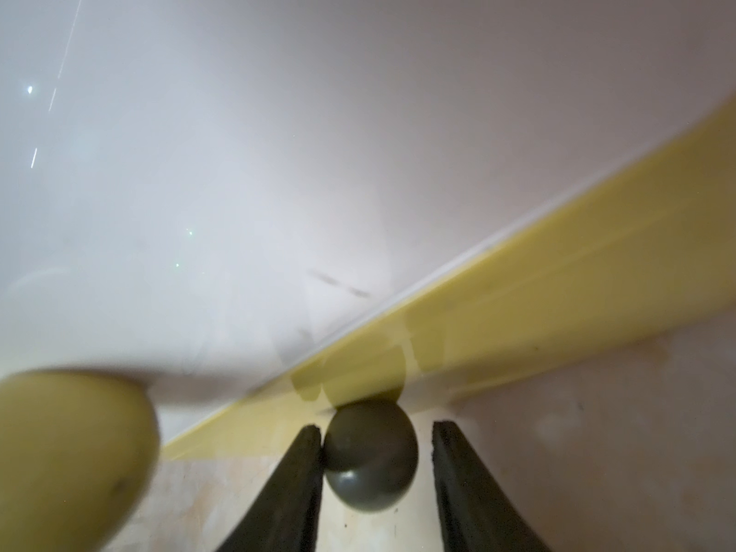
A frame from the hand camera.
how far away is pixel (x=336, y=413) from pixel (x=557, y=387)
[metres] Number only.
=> 0.067
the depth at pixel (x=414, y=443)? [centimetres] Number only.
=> 9.1
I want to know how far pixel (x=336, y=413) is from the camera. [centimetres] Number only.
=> 9.9
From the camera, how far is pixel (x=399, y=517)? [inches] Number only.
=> 4.7
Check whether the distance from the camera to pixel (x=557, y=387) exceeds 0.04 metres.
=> yes
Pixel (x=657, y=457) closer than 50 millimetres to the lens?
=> no
